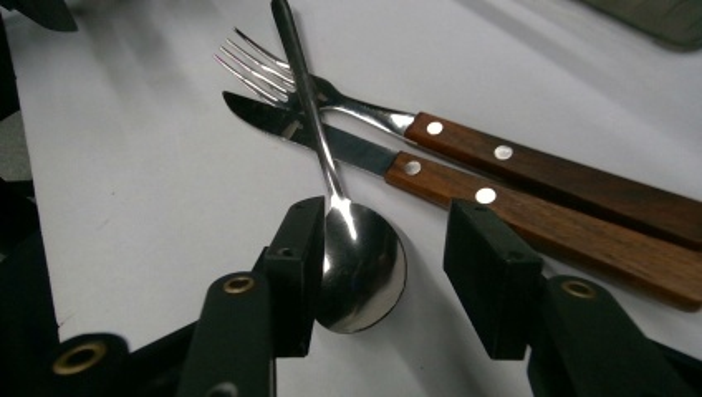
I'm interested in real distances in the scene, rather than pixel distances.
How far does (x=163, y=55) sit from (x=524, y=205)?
221mm

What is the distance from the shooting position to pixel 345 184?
14.6 centimetres

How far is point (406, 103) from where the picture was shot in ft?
0.515

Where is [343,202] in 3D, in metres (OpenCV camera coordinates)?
(-0.003, 0.002, 0.137)

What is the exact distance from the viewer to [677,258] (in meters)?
0.097

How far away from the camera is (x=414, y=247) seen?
0.122 metres

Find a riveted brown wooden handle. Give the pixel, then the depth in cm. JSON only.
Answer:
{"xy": [532, 166], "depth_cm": 12.0}

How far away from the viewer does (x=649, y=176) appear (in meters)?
0.119

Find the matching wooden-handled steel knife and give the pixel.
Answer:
(499, 205)

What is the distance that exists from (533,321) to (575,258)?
52 millimetres

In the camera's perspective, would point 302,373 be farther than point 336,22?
No

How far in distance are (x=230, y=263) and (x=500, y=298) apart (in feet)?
0.346

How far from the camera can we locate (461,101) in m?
0.151

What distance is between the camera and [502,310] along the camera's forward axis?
0.069 m

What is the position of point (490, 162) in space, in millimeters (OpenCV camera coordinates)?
(49, -12, 125)

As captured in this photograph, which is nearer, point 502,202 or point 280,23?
point 502,202

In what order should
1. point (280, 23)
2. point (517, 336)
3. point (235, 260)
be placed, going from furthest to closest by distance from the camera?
1. point (280, 23)
2. point (235, 260)
3. point (517, 336)

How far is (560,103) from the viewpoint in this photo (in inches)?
5.48

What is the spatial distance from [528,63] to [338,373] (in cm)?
14.2

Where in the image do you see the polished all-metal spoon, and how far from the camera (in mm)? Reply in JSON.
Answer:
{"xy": [360, 263], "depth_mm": 105}
